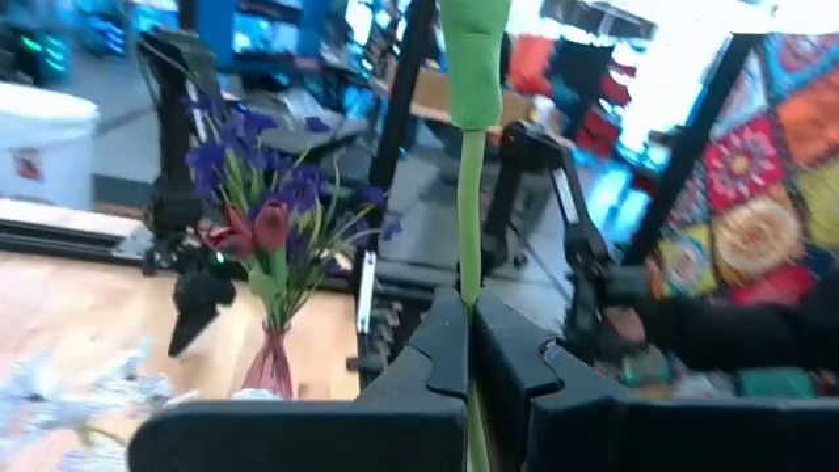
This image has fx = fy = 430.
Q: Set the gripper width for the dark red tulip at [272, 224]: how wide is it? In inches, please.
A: 1.4 inches
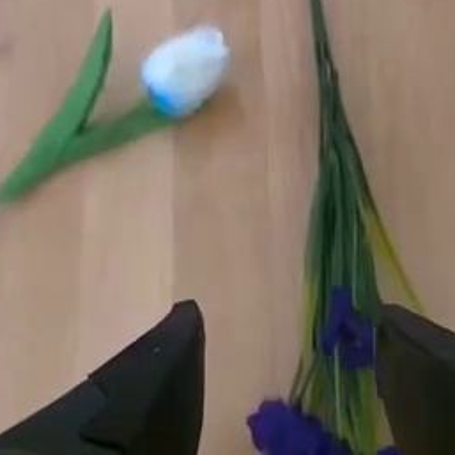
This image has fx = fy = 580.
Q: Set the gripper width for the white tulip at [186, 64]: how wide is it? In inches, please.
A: 1.7 inches
